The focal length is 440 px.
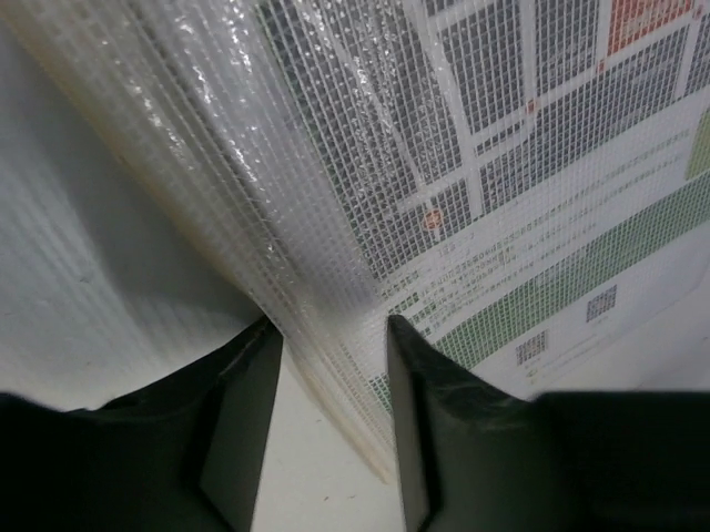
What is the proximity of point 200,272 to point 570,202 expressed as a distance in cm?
14.5

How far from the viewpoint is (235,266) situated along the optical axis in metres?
0.129

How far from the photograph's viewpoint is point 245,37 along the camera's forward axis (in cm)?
9.6

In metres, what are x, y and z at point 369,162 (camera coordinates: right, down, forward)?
(0.007, -0.031, 0.127)

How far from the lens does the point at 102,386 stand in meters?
0.136

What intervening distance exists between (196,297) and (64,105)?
0.060 metres

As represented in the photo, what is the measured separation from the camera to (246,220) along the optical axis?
0.121m

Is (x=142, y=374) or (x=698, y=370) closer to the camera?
(x=142, y=374)

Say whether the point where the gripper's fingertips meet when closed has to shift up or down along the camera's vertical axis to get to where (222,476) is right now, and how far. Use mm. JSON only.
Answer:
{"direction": "down", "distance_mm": 23}

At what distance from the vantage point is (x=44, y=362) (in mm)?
123

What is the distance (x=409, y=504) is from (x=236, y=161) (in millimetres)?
90

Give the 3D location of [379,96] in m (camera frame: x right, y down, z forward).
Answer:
(0.009, -0.047, 0.117)

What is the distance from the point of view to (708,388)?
1.521 ft

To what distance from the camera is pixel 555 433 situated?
0.033 metres

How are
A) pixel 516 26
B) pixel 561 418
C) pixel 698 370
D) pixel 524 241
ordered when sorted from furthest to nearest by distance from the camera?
pixel 698 370 → pixel 524 241 → pixel 516 26 → pixel 561 418

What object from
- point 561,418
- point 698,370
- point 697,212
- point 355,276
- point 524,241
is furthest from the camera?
point 698,370

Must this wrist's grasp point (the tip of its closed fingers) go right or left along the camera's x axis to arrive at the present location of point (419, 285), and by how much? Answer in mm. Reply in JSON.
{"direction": "right", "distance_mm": 33}

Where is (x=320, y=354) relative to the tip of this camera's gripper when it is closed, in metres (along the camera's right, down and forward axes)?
(-0.005, 0.015, 0.017)

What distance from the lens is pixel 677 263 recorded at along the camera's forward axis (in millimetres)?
244

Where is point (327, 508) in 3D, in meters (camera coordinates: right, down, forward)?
(-0.011, 0.140, 0.255)

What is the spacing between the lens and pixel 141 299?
123 millimetres

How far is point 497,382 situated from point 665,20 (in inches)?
6.97

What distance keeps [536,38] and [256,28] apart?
0.269 ft

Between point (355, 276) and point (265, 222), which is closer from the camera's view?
point (265, 222)

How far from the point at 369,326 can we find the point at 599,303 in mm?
144

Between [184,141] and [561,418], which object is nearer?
[561,418]

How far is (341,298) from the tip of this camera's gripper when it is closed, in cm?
0.9
